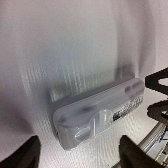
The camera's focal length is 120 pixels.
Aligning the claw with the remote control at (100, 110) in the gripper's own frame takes 0.020 m to the right and 0.017 m up.
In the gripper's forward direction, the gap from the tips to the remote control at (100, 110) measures 0.026 m.
